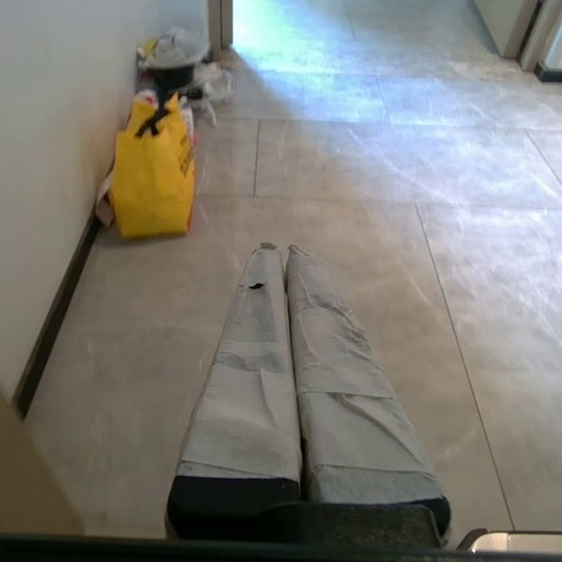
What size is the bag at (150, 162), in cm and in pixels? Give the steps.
Physical size ~ 30.5 cm
Edge pixels: (145, 104), (157, 234)
Size in pixels = sqrt((157 - 145)**2 + (234 - 104)**2) = 131 px
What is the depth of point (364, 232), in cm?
122.4
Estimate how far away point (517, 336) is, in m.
1.005
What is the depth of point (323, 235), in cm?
121.4
